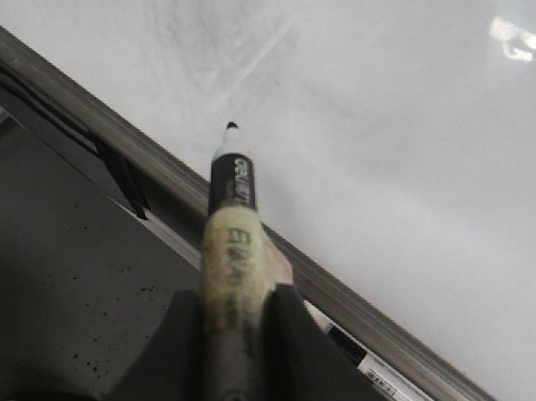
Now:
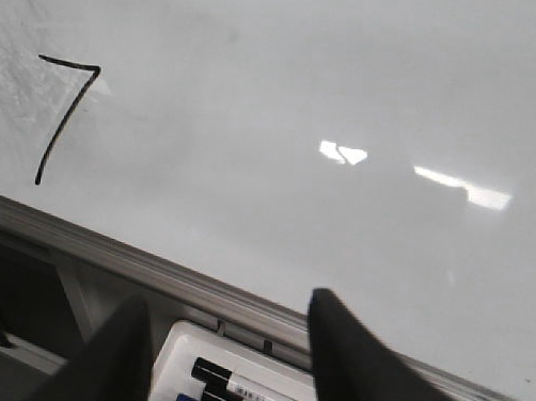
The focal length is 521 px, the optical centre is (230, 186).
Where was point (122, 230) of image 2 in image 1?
[291, 231]
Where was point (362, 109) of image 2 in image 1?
out of view
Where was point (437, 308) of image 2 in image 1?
out of view
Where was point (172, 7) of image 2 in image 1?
out of view
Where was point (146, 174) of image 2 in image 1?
[337, 181]
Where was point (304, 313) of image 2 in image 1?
[496, 400]
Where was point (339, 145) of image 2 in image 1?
out of view
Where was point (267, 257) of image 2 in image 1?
[467, 326]
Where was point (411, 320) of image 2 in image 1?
out of view
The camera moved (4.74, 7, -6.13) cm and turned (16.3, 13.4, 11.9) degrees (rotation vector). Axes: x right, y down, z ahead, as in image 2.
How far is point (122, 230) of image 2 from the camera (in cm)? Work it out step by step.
Match in image 1: (291, 231)
Lens distortion: small
Corrected for the turn = (291, 231) rotated by (-16.3, -13.4, -11.9) degrees = (193, 386)
Parallax in y = 386 − 230 = 156 px
Pixels from centre = 386 − 186 = 200 px
Depth = (focal length × move down − pixels from centre × move ahead) / parallax = (521 × 7 − 200 × (-6.13)) / 156 = (3647 − (-1226)) / 156 = 4873 / 156 = 31.2 cm
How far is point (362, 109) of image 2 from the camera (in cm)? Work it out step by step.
Match in image 1: out of view, so can't triangulate
Depth ≈ 26.4 cm
